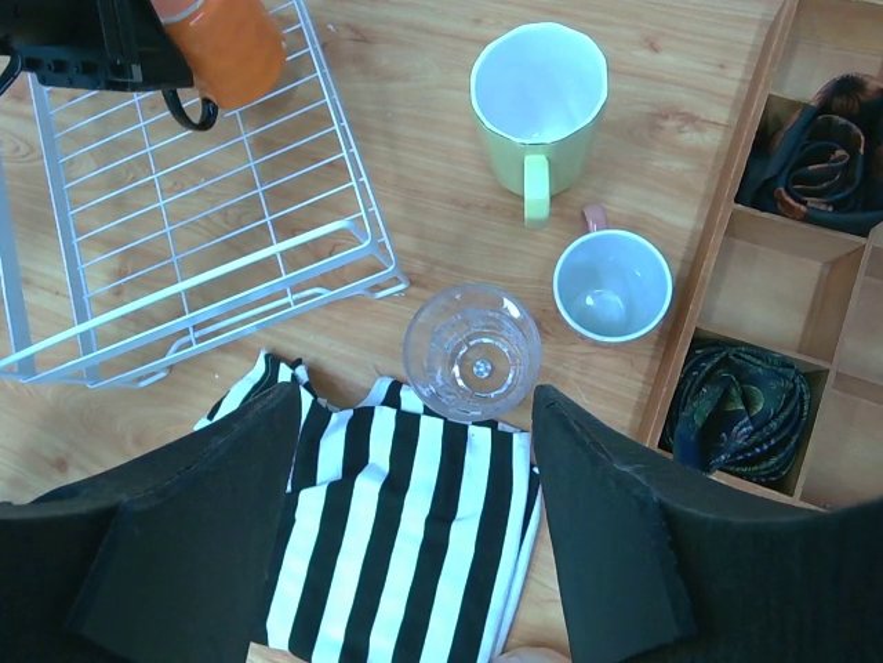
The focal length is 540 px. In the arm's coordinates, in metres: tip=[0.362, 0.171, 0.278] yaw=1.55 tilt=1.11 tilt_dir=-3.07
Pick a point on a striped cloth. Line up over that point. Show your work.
Striped cloth: pixel (411, 517)
Where the gripper would land: (488, 434)
Offset right in the image ≈ -0.057 m
Offset up in the image ≈ -0.059 m
Image right, in the arm's axes = (cos(yaw), sin(yaw)) = (cos(1.55), sin(1.55)) = (0.021, 1.000)
Image up, in the arm's axes = (-sin(yaw), cos(yaw)) = (-1.000, 0.021)
Move = offset right × image right + offset up × image up = -0.057 × (0.021, 1.000) + (-0.059) × (-1.000, 0.021) = (0.058, -0.058) m
Goal = tip + move = (0.362, 0.171) + (0.058, -0.058) = (0.420, 0.113) m
Distance to move = √(0.058² + (-0.058)²) = 0.082 m
Lined up before the move (within 0.02 m)? 0.082 ≥ 0.02, so no
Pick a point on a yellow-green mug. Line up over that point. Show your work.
Yellow-green mug: pixel (538, 86)
Where the gripper would land: (488, 434)
Offset right in the image ≈ 0.044 m
Offset up in the image ≈ 0.235 m
Image right, in the arm's axes = (cos(yaw), sin(yaw)) = (cos(1.55), sin(1.55)) = (0.021, 1.000)
Image up, in the arm's axes = (-sin(yaw), cos(yaw)) = (-1.000, 0.021)
Move = offset right × image right + offset up × image up = 0.044 × (0.021, 1.000) + 0.235 × (-1.000, 0.021) = (-0.234, 0.049) m
Goal = tip + move = (0.362, 0.171) + (-0.234, 0.049) = (0.128, 0.220) m
Distance to move = √((-0.234)² + 0.049²) = 0.239 m
Lined up before the move (within 0.02 m)? 0.239 ≥ 0.02, so no
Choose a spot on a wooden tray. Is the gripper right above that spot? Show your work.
Wooden tray: pixel (780, 283)
Where the gripper would land: (488, 434)
Offset right in the image ≈ 0.210 m
Offset up in the image ≈ 0.103 m
Image right, in the arm's axes = (cos(yaw), sin(yaw)) = (cos(1.55), sin(1.55)) = (0.021, 1.000)
Image up, in the arm's axes = (-sin(yaw), cos(yaw)) = (-1.000, 0.021)
Move = offset right × image right + offset up × image up = 0.210 × (0.021, 1.000) + 0.103 × (-1.000, 0.021) = (-0.099, 0.212) m
Goal = tip + move = (0.362, 0.171) + (-0.099, 0.212) = (0.263, 0.383) m
Distance to move = √((-0.099)² + 0.212²) = 0.234 m
Lined up (within 0.02 m)? 0.234 ≥ 0.02, so no
